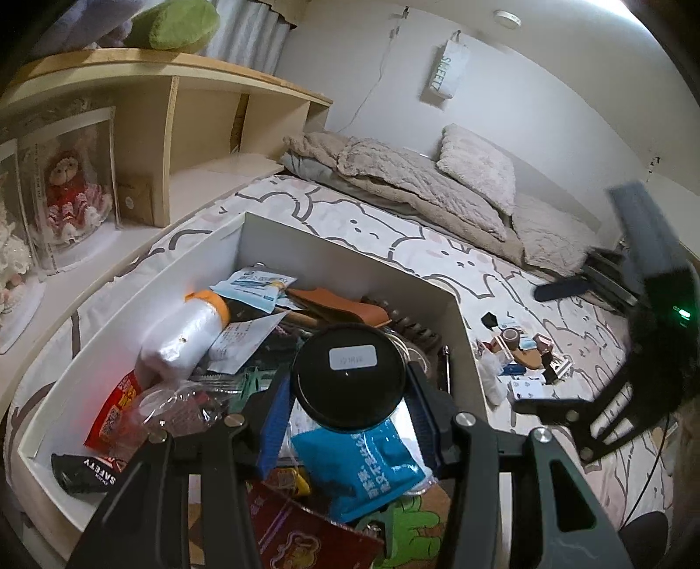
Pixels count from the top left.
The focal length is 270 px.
Question: Can you tell how far the folded grey blanket at <416, 184> is from the camera? Answer in centimetres. Answer in a sentence.
Answer: The range from the camera to the folded grey blanket at <416, 184> is 82.1 centimetres.

Question: If you measured straight from the orange cap at <213, 301> to the spot at <207, 291> with a ruler, what would you get? Answer in centimetres. Answer in a sentence.
Answer: The straight-line distance between the orange cap at <213, 301> and the spot at <207, 291> is 1.4 centimetres.

Question: How much deeper does the blue pouch at <363, 460> sit in the image than the black round-lidded jar at <348, 377>? Answer in centimetres. Answer in a sentence.
Answer: Seen from the camera, the blue pouch at <363, 460> lies further off than the black round-lidded jar at <348, 377> by about 2.9 centimetres.

Question: Quick check: how far is the folded grey blanket at <416, 184> from the black round-lidded jar at <348, 377>? Answer in centimetres. Answer in a sentence.
Answer: The Euclidean distance from the folded grey blanket at <416, 184> to the black round-lidded jar at <348, 377> measures 85.8 centimetres.

Question: Less than 21 centimetres from the camera: is that where the spot at <214, 394> is?
Answer: Yes.

Question: is the white box at <348, 254> behind the orange cap at <213, 301> depth-wise
Answer: Yes.

Question: How far is it from the blue pouch at <363, 460> over to the white box at <348, 254>? Answer in centimetres. Answer in a sentence.
Answer: The distance separating the blue pouch at <363, 460> and the white box at <348, 254> is roughly 20.8 centimetres.

